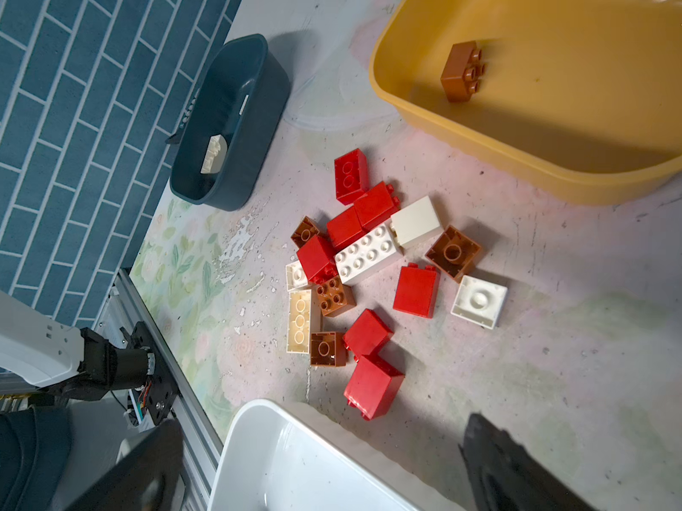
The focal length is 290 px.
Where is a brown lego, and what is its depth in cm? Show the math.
Location: (454, 251)
Edge pixels: (442, 269), (467, 237)
Apparent size = √((467 − 442)² + (269 − 237)²) = 41 px
Physical size ≈ 3.2 cm
Distance from the camera = focal length × physical size ÷ apparent size = 290 × 3.2 ÷ 41 = 22.6 cm
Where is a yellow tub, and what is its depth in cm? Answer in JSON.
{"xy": [593, 110], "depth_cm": 21.7}
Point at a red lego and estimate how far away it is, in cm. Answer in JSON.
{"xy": [417, 286], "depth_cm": 25.4}
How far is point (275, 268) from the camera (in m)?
0.389
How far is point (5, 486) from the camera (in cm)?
55.8
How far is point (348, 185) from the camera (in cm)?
32.1
